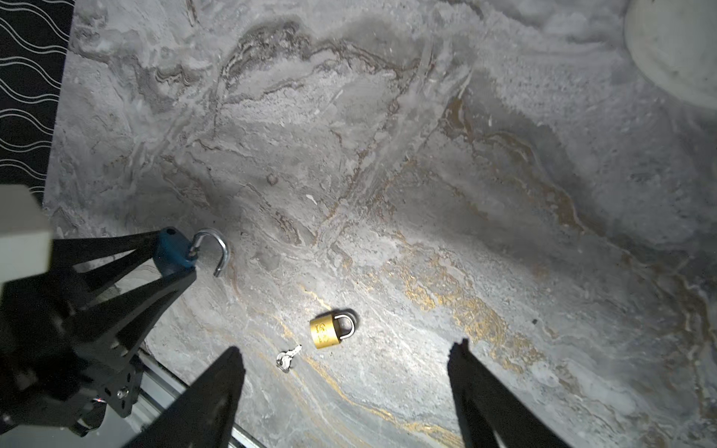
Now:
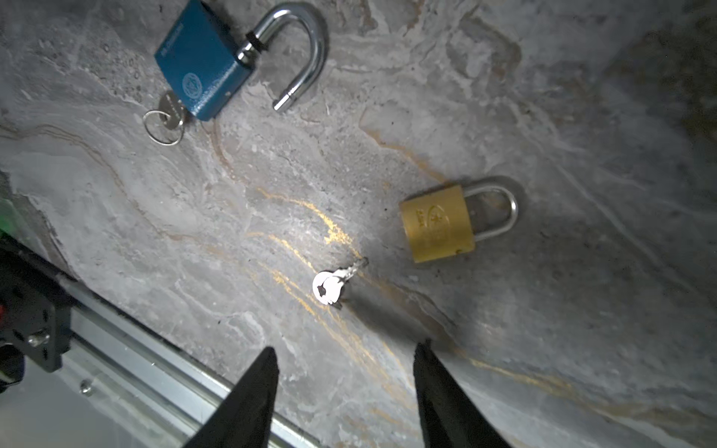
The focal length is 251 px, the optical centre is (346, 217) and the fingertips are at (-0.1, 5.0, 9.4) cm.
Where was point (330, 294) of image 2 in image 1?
[285, 364]
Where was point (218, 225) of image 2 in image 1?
[232, 325]
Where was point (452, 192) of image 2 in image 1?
[328, 317]
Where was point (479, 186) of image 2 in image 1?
[339, 314]
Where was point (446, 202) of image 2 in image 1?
[326, 322]
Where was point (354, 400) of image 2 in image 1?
[298, 429]
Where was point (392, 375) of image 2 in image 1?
[315, 412]
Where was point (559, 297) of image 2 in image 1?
[379, 367]
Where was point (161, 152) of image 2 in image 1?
[207, 285]
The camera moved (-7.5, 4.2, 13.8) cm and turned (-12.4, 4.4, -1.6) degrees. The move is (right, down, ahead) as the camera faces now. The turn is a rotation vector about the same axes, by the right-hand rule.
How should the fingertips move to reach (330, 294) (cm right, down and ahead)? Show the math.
In image 1: (285, 364)
Lens distortion: small
Corrected for the turn = (285, 364) rotated by (12.4, -4.4, 1.6) degrees = (268, 299)
Parallax in x = 268 - 330 = -62 px
Pixels from centre = 268 - 346 = -78 px
Depth = (focal length × move right - pixels from centre × move ahead) / parallax = (251 × (-7.5) - (-78) × 13.8) / (-62) = (-1882.5 - (-1076.4)) / (-62) = -806.1 / (-62) = 13.0 cm
Right of the camera ≈ -0.8 cm
Down from the camera ≈ 3.7 cm
Offset = (right, down, depth) - fingertips = (-0.8, 3.7, 13.0) - (-0.1, 5.0, 9.4) = (-0.7, -1.3, 3.6) cm
Is that point where the fingertips would close? no
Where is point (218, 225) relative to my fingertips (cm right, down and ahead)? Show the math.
In image 1: (232, 325)
Lens distortion: small, but non-square pixels can throw off triangulation
Depth by eye ≈ 14.3 cm
Right of the camera = (x - centre x) × depth / focal length = (218 - 346) × 14.3 / 251 = -7.3 cm
Down from the camera = (y - centre y) × depth / focal length = (225 - 217) × 14.3 / 251 = 0.5 cm
Offset = (right, down, depth) - fingertips = (-7.3, 0.5, 14.3) - (-0.1, 5.0, 9.4) = (-7.2, -4.5, 4.9) cm
Is that point where the fingertips would close? no
